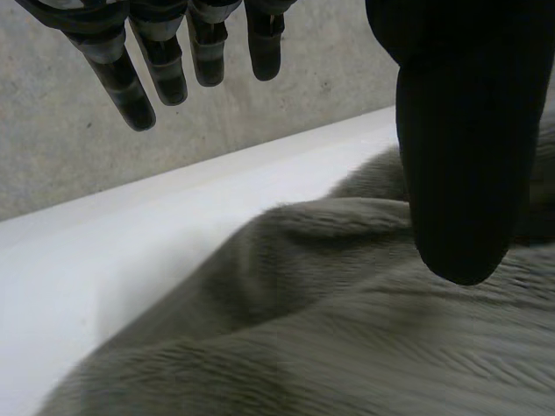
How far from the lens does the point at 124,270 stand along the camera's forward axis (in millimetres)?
255

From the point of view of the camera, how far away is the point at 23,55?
455 millimetres

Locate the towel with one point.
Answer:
(302, 340)

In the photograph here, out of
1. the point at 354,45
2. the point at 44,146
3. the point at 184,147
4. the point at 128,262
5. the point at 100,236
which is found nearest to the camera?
the point at 128,262

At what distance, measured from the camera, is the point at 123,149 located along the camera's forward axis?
53.7 centimetres

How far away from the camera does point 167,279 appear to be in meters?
0.227

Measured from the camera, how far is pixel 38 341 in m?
0.192

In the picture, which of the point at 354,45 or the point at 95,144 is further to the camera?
the point at 354,45

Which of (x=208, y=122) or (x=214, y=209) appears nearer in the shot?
(x=214, y=209)

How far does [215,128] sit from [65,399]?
1.643 feet

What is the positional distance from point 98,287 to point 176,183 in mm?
259

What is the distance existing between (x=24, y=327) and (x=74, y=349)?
5.8cm

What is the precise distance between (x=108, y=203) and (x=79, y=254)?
0.163 m

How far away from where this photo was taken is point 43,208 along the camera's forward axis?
50.7 cm

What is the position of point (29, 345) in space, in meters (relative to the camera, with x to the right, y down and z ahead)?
(-0.139, 0.077, 0.191)

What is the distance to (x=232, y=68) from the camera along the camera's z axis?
0.583 meters

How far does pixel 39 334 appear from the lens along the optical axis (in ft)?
0.649

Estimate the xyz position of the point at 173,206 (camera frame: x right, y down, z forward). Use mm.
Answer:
(-116, -2, 383)
